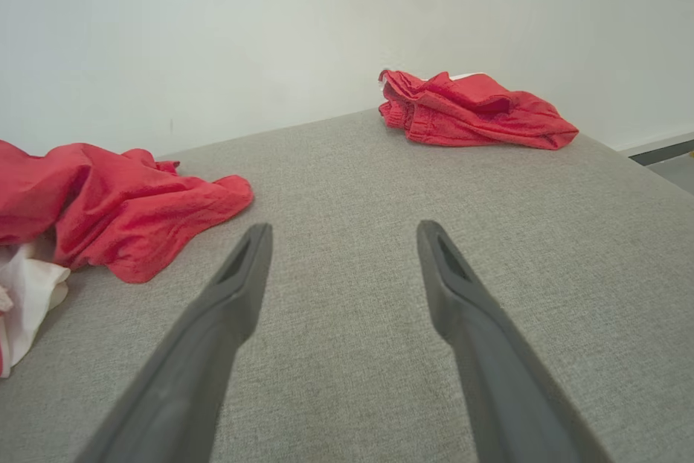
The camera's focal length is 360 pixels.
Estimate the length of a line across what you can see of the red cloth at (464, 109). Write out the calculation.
Physical span ≈ 18.7 cm
Opposite edges: (380, 106), (557, 113)
Apparent span = √((557 − 380)² + (113 − 106)²) = 177 px
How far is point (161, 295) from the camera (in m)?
0.23
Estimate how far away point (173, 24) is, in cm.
52.2
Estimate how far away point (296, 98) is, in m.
0.61
